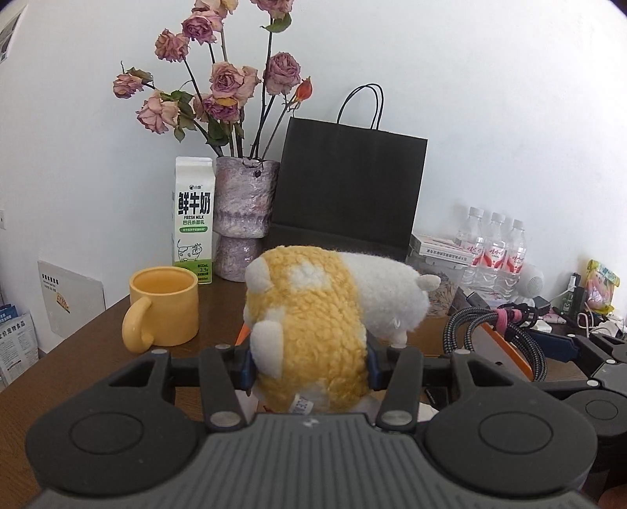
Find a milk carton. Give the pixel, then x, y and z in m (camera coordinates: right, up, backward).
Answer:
(193, 219), at (-0.210, 0.074, -0.486)

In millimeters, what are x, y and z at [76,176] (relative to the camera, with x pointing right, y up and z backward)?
(-731, 265, -660)

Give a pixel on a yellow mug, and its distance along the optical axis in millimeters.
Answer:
(163, 305), 314 millimeters

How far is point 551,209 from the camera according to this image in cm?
55.5

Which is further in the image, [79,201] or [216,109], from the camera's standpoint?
[79,201]

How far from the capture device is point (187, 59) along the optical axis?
0.54 meters

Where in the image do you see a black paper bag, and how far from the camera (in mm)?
(345, 188), 504 mm

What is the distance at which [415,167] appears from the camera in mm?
468

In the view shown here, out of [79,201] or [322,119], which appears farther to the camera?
[79,201]

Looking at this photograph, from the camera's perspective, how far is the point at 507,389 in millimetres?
62

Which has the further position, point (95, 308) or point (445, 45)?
point (95, 308)

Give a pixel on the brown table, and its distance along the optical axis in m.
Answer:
(78,352), 0.269 m

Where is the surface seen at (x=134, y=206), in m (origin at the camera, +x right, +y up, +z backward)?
(-0.470, 0.147, -0.665)

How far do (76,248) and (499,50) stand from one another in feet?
4.42

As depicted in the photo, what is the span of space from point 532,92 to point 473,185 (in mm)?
327

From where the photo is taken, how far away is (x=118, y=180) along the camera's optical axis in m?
0.65

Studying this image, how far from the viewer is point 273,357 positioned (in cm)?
10.5

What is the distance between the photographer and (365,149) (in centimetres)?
48.5

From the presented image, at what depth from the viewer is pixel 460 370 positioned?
0.266ft

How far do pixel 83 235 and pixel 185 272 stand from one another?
63.7 cm

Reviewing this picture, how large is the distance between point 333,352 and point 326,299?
27 mm
